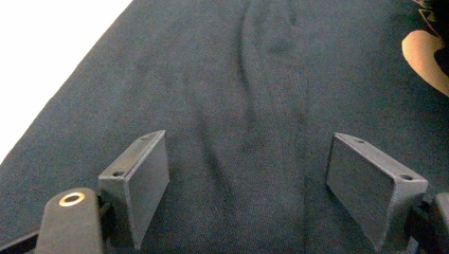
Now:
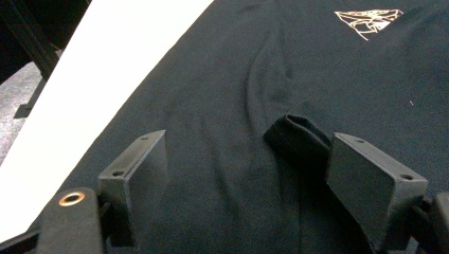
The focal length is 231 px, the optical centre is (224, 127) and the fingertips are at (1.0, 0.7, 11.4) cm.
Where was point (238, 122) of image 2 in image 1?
[231, 79]
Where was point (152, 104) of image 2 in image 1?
[123, 57]
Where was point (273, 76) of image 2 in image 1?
[274, 21]
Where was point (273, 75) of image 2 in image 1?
[274, 20]
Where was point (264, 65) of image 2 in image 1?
[262, 6]
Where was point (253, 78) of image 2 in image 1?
[249, 24]
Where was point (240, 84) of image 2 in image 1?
[234, 31]
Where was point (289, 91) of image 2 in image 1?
[292, 41]
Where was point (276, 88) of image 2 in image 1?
[278, 36]
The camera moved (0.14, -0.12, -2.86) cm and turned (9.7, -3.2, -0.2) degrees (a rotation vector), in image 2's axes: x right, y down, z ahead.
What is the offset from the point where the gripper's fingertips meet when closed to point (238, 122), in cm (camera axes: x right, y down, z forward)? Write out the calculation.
Match in image 1: (231, 79)
Lens distortion: small
With the camera's turn undone = (231, 79) rotated by (-9.7, 3.2, 0.2) degrees = (244, 119)
Shift in x = 244 - 238 = 6 px, too small to triangulate
Estimated depth ≈ 16.1 cm
Right of the camera = (x - centre x) * depth / focal length = (238 - 224) * 16.1 / 231 = 1.0 cm
Down from the camera = (y - centre y) * depth / focal length = (122 - 127) * 16.1 / 231 = -0.3 cm
From the fingertips = (right, down, depth) - fingertips = (1.0, -0.3, 16.1) - (1.0, 0.7, 11.4) = (0.0, -1.0, 4.7) cm
Between the fingers? no
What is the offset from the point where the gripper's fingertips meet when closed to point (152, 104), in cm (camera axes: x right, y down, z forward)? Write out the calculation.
Match in image 1: (123, 57)
Lens distortion: small
With the camera's turn undone = (123, 57) rotated by (-9.7, 3.2, 0.2) degrees = (141, 99)
Shift in x = 141 - 152 = -11 px
Pixels from centre = 141 - 224 = -83 px
Depth = (focal length * move right - pixels from centre * move ahead) / shift = (231 * 0.14 - (-83) * (-2.86)) / (-11) = (32.34 - 237.38) / (-11) = -205.04 / (-11) = 18.6 cm
Right of the camera = (x - centre x) * depth / focal length = (152 - 224) * 18.6 / 231 = -5.8 cm
Down from the camera = (y - centre y) * depth / focal length = (104 - 127) * 18.6 / 231 = -1.9 cm
From the fingertips = (right, down, depth) - fingertips = (-5.8, -1.9, 18.6) - (1.0, 0.7, 11.4) = (-6.8, -2.6, 7.2) cm
Between the fingers? no
